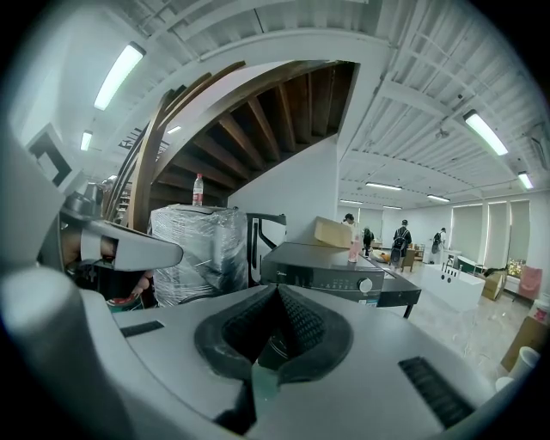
panel pixel = (331, 265)
camera depth of the spot at pixel (258, 241) (centimeters) = 148.1
distance from camera to the spot at pixel (353, 131) (centimeters) = 148.0
